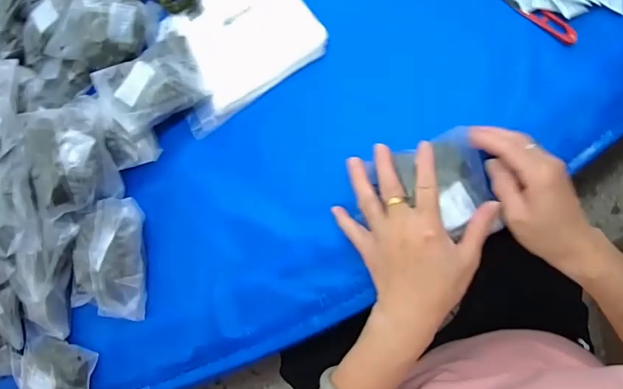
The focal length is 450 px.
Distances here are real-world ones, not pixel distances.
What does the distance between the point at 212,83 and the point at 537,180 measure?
1.163 ft

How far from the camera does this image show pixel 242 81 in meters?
0.482

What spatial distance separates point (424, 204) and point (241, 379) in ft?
3.451

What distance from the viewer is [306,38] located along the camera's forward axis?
0.470m

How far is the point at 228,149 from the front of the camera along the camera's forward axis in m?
0.474

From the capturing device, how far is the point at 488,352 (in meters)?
0.408

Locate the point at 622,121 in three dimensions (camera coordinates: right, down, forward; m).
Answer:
(0.317, -0.058, 0.377)

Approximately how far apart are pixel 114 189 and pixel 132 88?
0.374ft

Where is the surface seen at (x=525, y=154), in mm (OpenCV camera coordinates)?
(173, -26, 338)

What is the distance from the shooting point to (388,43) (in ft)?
1.469

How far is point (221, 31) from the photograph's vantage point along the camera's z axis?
50.4cm

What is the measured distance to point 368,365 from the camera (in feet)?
1.183

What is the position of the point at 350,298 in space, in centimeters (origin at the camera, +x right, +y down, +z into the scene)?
(3.6, 9.9, 42.2)

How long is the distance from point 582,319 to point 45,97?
2.534ft

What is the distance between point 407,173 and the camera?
393 millimetres

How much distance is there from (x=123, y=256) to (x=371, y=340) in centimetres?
26.1

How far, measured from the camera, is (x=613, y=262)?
316 millimetres
